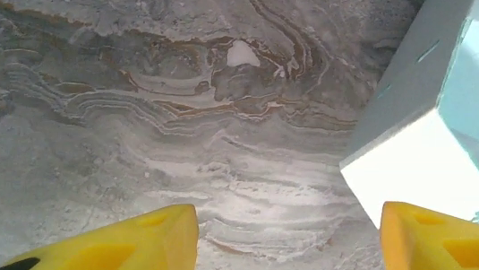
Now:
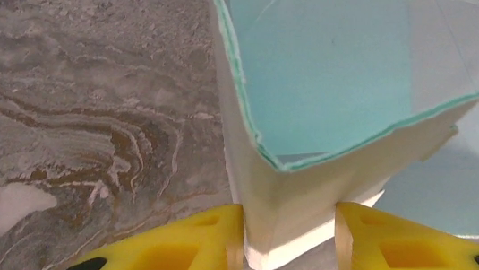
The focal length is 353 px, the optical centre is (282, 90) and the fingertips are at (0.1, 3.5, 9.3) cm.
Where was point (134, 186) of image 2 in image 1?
[297, 79]
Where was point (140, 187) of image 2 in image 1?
[299, 82]
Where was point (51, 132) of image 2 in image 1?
[266, 22]
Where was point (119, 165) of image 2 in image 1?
[293, 63]
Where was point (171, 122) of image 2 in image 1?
[326, 55]
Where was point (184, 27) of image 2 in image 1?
out of view
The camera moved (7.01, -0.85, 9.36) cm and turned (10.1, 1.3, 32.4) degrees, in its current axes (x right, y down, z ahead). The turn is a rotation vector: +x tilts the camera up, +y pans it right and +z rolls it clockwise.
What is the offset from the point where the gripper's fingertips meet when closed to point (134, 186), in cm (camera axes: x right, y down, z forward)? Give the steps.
In image 1: (297, 79)
Lens distortion: small
Corrected for the turn = (297, 79) rotated by (-10.1, -1.3, -32.4) degrees = (298, 134)
Parallax in x = 298 - 134 = 164 px
Pixels from centre = 298 - 282 = 16 px
Depth = (focal length * move right - pixels from centre * move ahead) / parallax = (353 * 7.01 - 16 * 9.36) / 164 = (2474.53 - 149.76) / 164 = 2324.77 / 164 = 14.2 cm
Right of the camera = (x - centre x) * depth / focal length = (134 - 282) * 14.2 / 353 = -6.0 cm
Down from the camera = (y - centre y) * depth / focal length = (186 - 90) * 14.2 / 353 = 3.9 cm
From the fingertips = (right, down, depth) - fingertips = (-6.0, 3.9, 14.2) - (0.1, 3.5, 9.3) = (-6.1, 0.4, 4.9) cm
Would the fingertips close on that exact spot? no
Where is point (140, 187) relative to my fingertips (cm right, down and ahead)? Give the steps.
In image 1: (299, 82)
Lens distortion: small
Corrected for the turn = (299, 82) rotated by (-10.1, -1.3, -32.4) degrees = (302, 136)
Parallax in x = 302 - 140 = 162 px
Pixels from centre = 302 - 282 = 20 px
Depth = (focal length * move right - pixels from centre * move ahead) / parallax = (353 * 7.01 - 20 * 9.36) / 162 = (2474.53 - 187.2) / 162 = 2287.33 / 162 = 14.1 cm
Right of the camera = (x - centre x) * depth / focal length = (140 - 282) * 14.1 / 353 = -5.7 cm
Down from the camera = (y - centre y) * depth / focal length = (187 - 90) * 14.1 / 353 = 3.9 cm
From the fingertips = (right, down, depth) - fingertips = (-5.7, 3.9, 14.1) - (0.1, 3.5, 9.3) = (-5.8, 0.4, 4.8) cm
Would the fingertips close on that exact spot? no
